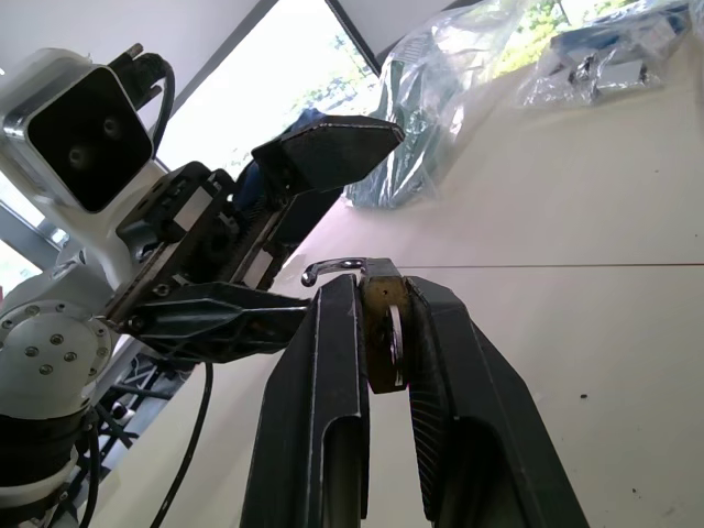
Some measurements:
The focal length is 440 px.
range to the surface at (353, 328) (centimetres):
7
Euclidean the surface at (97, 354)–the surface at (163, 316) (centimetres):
9
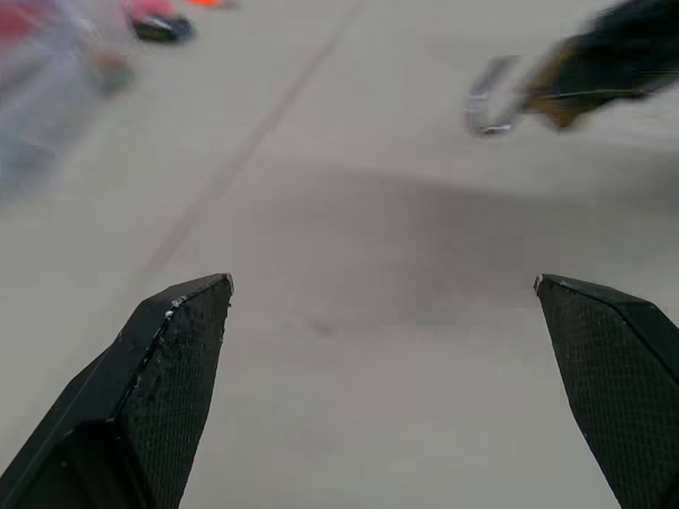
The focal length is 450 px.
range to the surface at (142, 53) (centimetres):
35
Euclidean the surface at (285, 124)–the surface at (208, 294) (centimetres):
22
